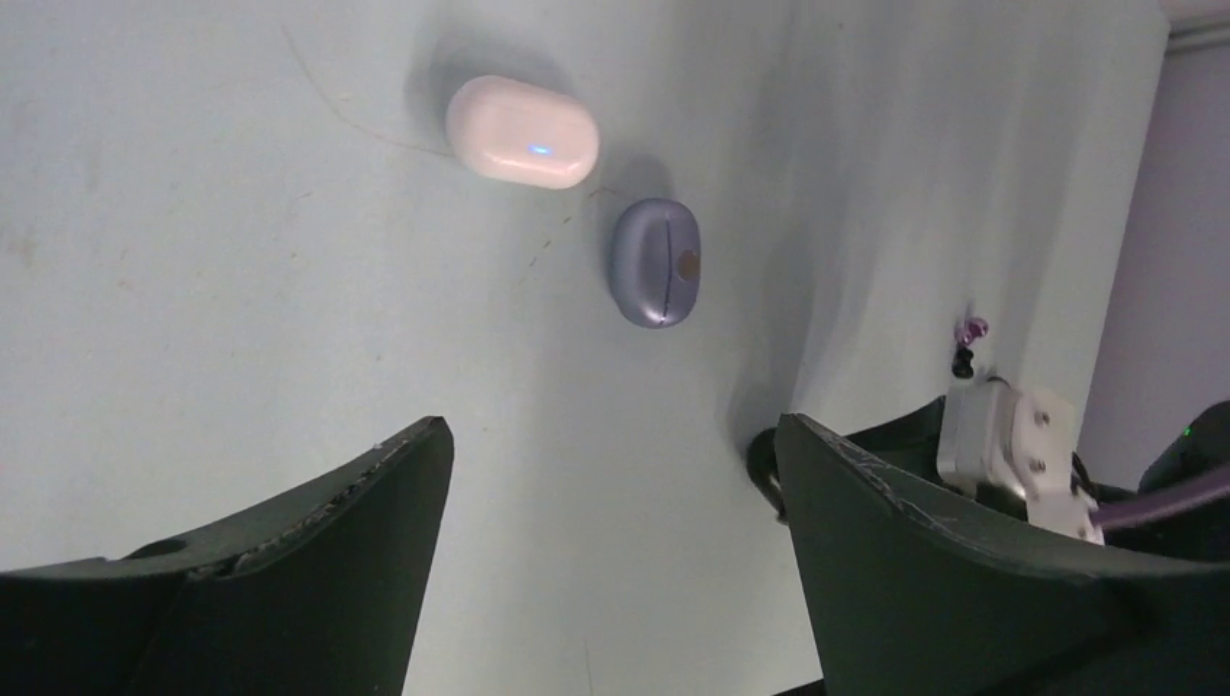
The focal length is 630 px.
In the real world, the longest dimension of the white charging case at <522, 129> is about 6.5 cm.
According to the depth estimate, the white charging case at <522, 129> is 24.7 cm from the camera.
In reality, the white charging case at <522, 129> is 3.8 cm wide.
